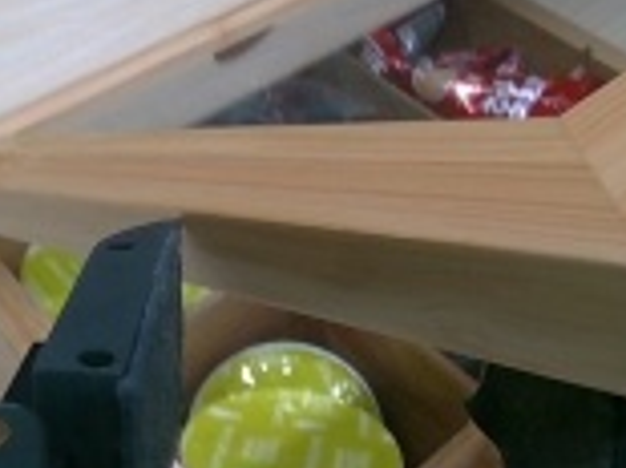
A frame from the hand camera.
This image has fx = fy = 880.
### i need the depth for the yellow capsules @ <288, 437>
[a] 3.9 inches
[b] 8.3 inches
b

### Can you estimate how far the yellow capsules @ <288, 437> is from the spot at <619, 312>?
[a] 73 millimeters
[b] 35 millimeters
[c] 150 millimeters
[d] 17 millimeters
c

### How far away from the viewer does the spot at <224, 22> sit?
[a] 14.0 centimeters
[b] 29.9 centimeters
b

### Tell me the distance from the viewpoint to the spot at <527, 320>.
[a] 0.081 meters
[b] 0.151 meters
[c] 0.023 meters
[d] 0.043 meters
a

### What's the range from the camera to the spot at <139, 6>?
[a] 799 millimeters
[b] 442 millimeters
b

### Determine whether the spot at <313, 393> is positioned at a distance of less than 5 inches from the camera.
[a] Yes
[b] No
b

